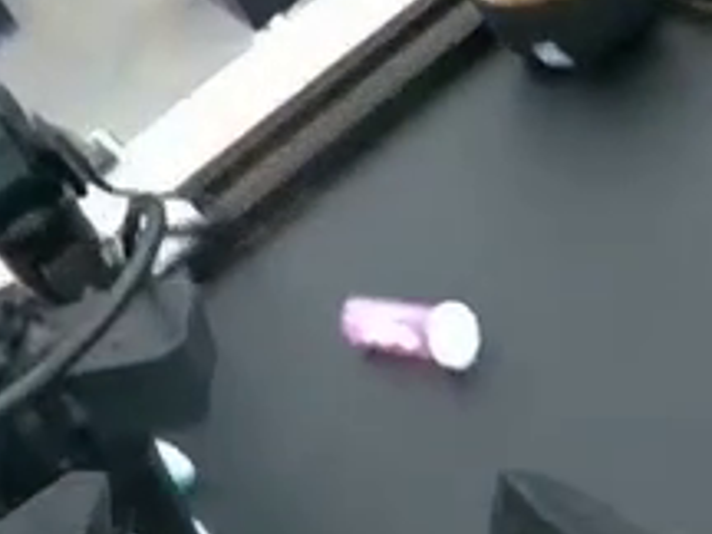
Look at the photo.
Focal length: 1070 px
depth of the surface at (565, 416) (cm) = 45.8
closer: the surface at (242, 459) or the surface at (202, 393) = surface at (202, 393)
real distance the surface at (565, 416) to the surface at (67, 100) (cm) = 276.2
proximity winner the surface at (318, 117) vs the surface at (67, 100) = surface at (318, 117)
